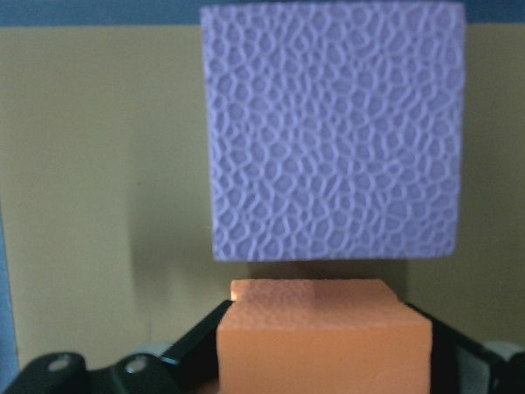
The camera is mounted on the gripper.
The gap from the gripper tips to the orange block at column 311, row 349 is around 5.0 centimeters.
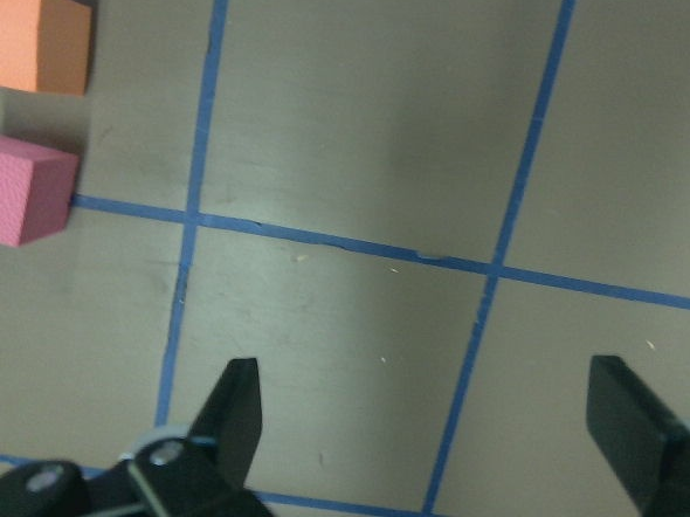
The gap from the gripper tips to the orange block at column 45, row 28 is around 32.5 centimeters.
